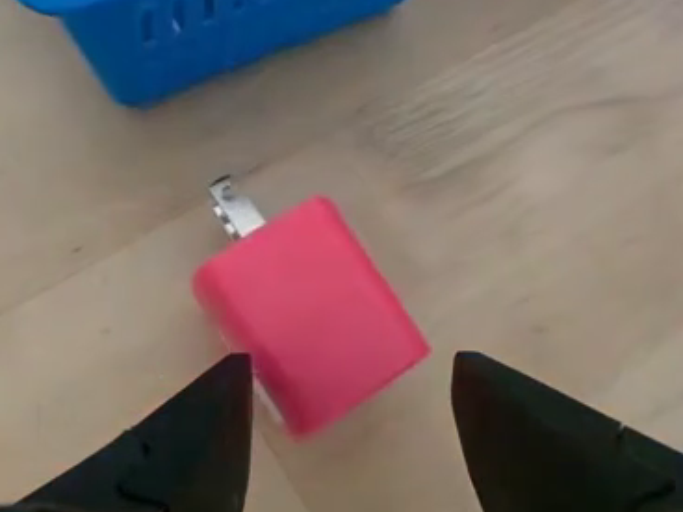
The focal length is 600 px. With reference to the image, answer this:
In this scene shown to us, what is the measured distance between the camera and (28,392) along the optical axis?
126 millimetres

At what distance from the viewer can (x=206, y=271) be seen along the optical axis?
4.33 inches

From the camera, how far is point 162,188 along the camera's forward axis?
0.481ft

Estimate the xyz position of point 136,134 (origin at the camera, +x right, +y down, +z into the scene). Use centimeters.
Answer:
(-5.2, -3.1, 15.0)

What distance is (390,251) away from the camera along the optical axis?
15.3 centimetres

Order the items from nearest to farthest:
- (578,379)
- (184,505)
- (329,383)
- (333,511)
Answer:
(184,505) < (329,383) < (333,511) < (578,379)

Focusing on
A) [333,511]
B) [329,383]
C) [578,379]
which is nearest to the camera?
[329,383]

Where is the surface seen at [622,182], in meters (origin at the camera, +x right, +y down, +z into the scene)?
(0.078, -0.020, 0.173)

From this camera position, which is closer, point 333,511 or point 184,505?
point 184,505

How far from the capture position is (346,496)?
0.132 meters

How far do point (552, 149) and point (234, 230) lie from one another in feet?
0.300

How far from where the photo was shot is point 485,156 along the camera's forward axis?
0.548 feet

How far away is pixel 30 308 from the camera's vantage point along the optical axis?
13.1 centimetres

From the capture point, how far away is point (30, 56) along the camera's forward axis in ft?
0.498

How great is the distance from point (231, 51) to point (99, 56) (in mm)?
36

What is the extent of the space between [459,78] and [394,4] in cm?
2.8

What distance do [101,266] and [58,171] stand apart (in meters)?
0.027

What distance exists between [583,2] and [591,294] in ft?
0.311

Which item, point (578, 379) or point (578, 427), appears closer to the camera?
point (578, 427)

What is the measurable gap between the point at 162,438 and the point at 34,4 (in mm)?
74

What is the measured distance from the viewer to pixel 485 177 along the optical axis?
0.542ft

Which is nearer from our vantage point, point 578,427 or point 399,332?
point 578,427

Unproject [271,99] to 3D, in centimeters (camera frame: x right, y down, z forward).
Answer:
(-1.9, -4.2, 16.1)
